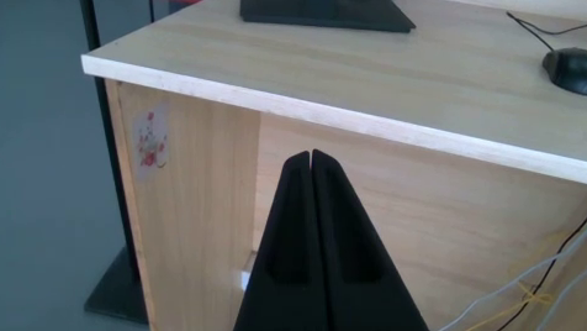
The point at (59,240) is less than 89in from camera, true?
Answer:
Yes.
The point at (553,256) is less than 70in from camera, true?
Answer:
Yes.
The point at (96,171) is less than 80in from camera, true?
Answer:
Yes.
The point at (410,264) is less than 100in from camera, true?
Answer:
Yes.
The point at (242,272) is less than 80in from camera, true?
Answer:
Yes.
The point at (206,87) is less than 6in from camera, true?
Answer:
No.
